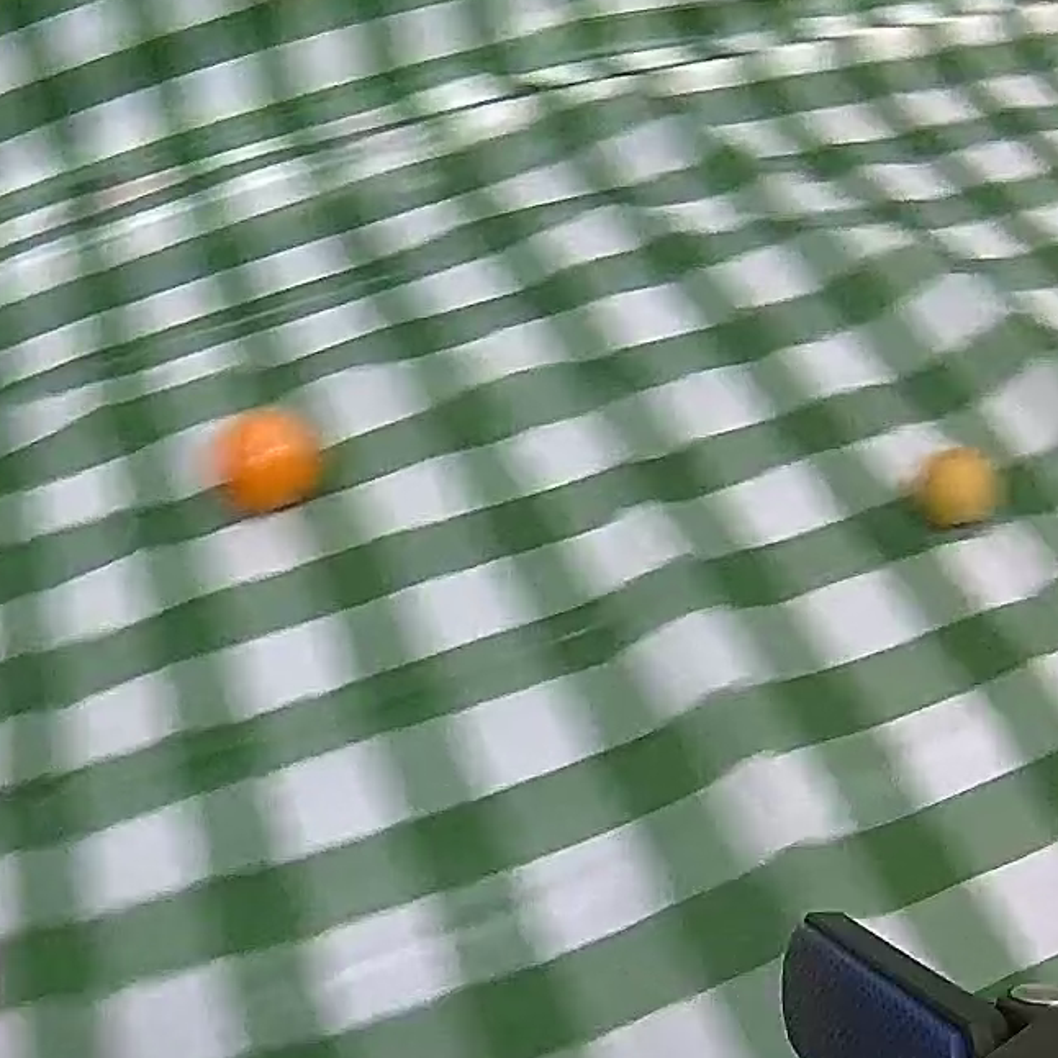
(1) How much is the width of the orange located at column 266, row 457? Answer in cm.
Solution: Close to 3.9 cm.
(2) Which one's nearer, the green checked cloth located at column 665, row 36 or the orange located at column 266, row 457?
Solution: The orange is closer.
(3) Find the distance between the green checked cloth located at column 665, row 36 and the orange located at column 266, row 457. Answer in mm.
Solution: Roughly 404 mm in a straight line.
